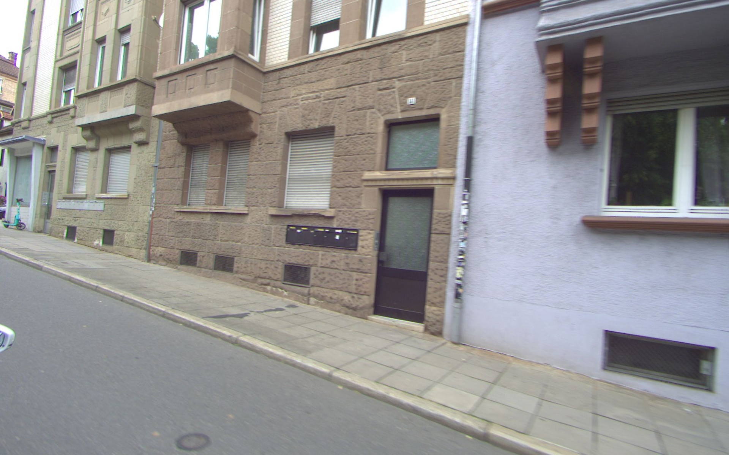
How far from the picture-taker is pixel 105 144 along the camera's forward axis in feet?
41.1

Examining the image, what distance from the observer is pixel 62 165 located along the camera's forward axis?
561 inches

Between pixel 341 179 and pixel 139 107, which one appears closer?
pixel 341 179

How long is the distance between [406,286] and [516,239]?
204cm

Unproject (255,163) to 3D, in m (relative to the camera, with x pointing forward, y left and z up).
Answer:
(8.66, 2.55, 1.66)

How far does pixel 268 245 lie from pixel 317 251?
141 cm

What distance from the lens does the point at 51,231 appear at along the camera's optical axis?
1441 centimetres

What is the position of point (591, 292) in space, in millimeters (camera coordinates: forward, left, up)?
(5121, -3083, -719)

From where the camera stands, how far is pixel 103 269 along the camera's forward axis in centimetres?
868

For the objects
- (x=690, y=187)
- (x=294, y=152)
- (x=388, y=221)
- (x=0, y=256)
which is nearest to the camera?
(x=690, y=187)

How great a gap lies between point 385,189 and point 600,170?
342cm

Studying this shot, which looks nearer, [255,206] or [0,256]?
[255,206]

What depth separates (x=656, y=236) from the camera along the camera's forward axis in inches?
189

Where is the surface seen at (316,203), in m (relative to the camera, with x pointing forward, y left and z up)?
(7.90, 1.04, 0.69)

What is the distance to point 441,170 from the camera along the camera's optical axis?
6225 mm

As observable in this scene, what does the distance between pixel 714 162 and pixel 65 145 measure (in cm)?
1864

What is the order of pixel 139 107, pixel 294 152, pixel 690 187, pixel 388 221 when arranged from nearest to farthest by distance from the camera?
pixel 690 187 → pixel 388 221 → pixel 294 152 → pixel 139 107

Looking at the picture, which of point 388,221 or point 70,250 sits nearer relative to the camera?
point 388,221

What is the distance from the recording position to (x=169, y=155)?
34.4ft

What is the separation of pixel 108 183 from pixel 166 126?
3.85 meters

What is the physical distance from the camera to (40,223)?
49.4 feet

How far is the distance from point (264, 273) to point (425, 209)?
3.88 m

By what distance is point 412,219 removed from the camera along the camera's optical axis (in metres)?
6.78
